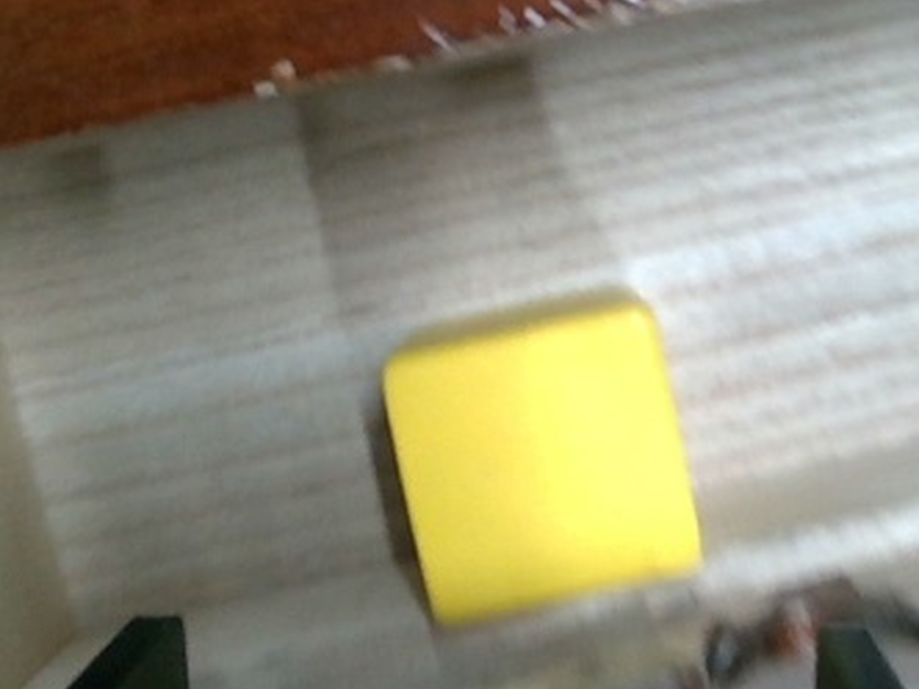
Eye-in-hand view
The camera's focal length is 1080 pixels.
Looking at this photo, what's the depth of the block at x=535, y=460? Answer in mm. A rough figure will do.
That's 189 millimetres.
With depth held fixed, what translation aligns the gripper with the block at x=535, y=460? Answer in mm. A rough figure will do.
I'd say 3 millimetres to the right and 22 millimetres up.
